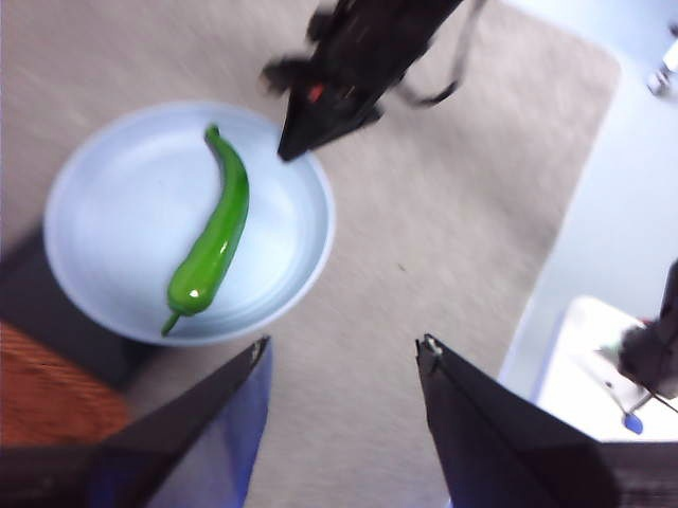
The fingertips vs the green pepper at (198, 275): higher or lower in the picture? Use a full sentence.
The fingertips are lower in the picture.

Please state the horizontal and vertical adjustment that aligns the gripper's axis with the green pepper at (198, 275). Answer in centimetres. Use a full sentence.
The alignment correction needed for the green pepper at (198, 275) in the gripper's own frame is 11.3 cm to the left and 7.2 cm down.

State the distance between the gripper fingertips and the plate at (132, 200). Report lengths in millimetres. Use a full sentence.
The distance from the fingertips to the plate at (132, 200) is 357 mm.

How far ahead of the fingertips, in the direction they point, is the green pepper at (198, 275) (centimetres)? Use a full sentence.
Moving straight along its axis, the tool tip reaches the level of the green pepper at (198, 275) after 22.3 cm.

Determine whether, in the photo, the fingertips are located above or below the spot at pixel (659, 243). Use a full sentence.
In the photo, the fingertips are below the spot at pixel (659, 243).

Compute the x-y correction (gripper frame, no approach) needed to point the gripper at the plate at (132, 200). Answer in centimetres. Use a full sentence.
The in-plane displacement from the gripper axis to the plate at (132, 200) amounts to 18.9 cm to the left and 3.3 cm down.

